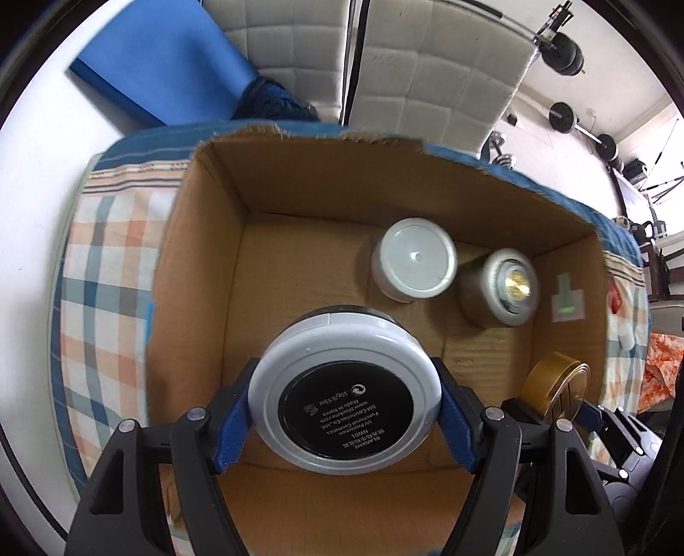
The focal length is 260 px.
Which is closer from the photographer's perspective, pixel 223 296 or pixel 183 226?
pixel 183 226

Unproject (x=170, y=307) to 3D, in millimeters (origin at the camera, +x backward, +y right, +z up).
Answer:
(-124, -97, -10)

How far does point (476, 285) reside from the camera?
19.5cm

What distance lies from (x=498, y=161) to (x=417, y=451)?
1.374 metres

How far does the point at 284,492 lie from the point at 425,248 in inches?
9.12

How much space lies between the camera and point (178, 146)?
234 millimetres

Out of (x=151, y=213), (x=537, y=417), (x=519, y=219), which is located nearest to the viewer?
(x=537, y=417)

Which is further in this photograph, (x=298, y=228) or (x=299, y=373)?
(x=298, y=228)

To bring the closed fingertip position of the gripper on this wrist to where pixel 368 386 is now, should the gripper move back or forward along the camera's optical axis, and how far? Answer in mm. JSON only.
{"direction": "back", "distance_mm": 44}

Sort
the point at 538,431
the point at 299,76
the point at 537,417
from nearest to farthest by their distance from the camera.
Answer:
the point at 538,431 < the point at 537,417 < the point at 299,76

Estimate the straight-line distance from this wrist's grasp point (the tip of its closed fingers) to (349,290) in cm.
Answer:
10.4

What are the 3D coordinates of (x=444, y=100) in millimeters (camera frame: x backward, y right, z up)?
(-480, 247, 463)

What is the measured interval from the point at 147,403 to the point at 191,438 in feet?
0.252

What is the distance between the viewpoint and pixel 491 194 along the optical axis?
0.160 metres

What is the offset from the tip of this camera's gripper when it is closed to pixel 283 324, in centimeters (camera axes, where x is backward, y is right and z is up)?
(-8.9, -5.1, 0.6)

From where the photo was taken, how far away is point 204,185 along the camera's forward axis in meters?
0.142

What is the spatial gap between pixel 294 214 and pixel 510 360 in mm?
267

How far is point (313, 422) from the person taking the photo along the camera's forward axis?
89 mm

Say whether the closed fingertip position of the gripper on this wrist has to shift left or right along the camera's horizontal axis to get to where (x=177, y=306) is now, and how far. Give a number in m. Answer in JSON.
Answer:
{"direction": "left", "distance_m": 0.097}

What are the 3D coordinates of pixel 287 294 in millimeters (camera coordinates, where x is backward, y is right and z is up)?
(-223, -48, -4)

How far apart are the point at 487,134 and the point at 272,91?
0.583 metres

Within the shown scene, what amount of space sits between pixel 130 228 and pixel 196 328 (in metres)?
0.176

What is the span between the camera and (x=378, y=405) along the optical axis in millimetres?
88

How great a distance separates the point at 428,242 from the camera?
0.203m

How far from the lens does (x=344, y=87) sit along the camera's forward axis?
548 millimetres

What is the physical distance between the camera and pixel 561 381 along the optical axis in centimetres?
11.4

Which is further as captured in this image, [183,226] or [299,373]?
[183,226]
